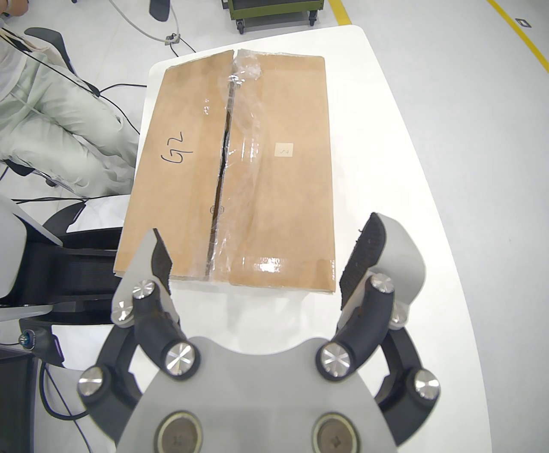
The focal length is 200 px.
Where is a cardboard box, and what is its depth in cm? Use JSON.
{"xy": [256, 222], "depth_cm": 21.0}
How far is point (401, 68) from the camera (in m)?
1.18
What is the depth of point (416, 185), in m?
0.36
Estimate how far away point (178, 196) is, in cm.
23.3
